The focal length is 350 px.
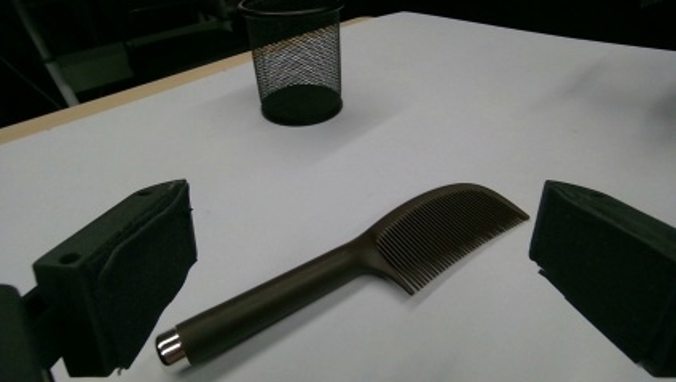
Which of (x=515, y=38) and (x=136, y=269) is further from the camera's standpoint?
(x=515, y=38)

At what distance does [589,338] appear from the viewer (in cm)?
15.7

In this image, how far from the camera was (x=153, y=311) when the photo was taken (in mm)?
74

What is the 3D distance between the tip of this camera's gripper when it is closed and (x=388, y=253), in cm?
8.4

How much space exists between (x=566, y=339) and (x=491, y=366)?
0.040m

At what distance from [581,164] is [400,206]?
157mm

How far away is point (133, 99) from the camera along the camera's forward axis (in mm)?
432

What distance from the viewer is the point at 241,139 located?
305mm

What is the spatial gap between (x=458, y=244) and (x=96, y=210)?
0.238 metres

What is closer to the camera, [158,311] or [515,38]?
[158,311]

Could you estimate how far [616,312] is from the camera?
0.226 feet

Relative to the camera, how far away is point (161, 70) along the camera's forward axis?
1047 millimetres

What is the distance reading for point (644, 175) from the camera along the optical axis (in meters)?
0.249

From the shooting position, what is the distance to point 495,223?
212mm

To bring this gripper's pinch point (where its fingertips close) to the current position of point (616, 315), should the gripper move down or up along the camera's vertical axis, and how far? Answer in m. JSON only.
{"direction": "down", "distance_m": 0.019}

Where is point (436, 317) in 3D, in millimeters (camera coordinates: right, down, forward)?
(48, 62, 167)

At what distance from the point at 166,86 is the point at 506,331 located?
473mm

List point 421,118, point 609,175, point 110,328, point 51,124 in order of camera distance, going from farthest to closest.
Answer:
point 51,124 → point 421,118 → point 609,175 → point 110,328

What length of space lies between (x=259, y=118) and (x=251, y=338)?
22.8 cm

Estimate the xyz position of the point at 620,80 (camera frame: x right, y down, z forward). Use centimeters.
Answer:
(32.1, -12.4, 38.6)

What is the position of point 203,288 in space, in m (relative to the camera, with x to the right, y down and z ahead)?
(-0.071, 0.053, 0.183)

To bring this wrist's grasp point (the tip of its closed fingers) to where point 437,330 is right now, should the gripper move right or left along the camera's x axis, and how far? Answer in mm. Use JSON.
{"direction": "right", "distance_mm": 37}

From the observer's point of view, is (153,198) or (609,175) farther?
(609,175)

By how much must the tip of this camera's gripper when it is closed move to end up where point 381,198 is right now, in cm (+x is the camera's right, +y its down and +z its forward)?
(2.1, -0.1, 12.6)

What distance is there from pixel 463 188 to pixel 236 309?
0.163m

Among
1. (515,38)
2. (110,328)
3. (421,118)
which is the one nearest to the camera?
(110,328)

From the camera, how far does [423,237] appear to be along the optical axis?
0.659 ft
